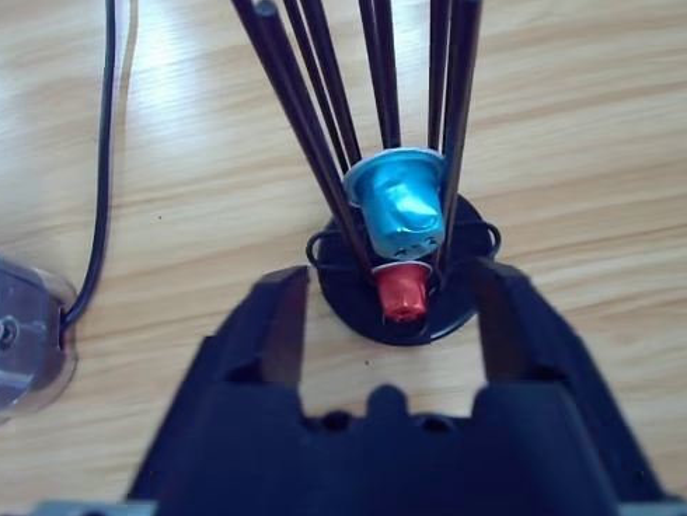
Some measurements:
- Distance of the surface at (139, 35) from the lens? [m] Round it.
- 0.37 m
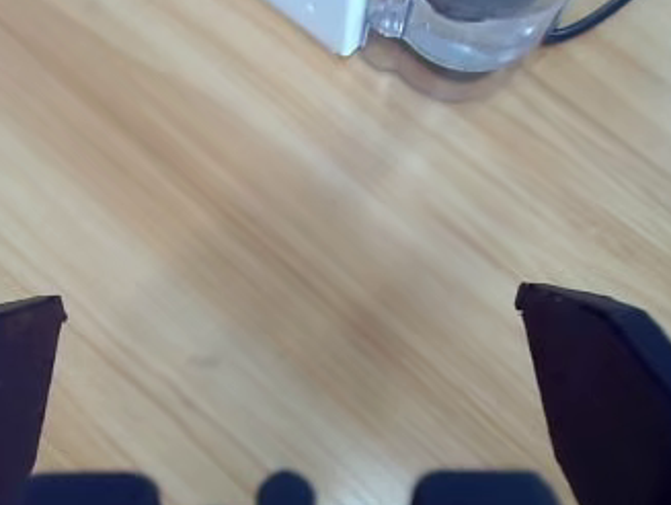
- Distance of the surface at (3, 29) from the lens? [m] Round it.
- 0.31 m
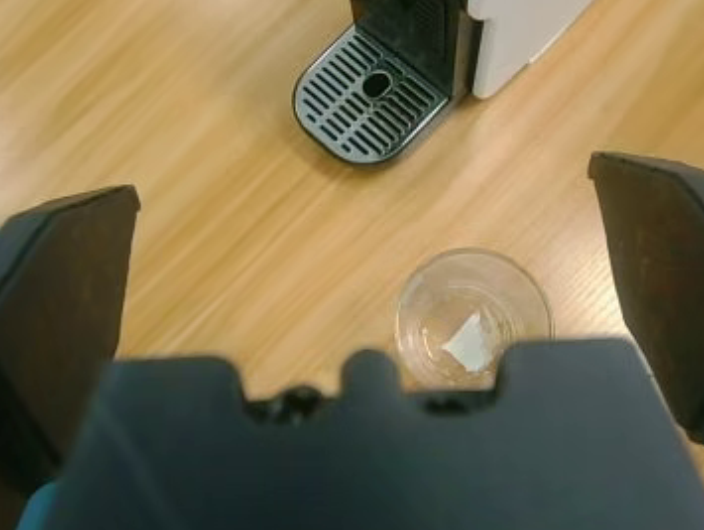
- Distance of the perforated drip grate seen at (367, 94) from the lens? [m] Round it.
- 0.36 m
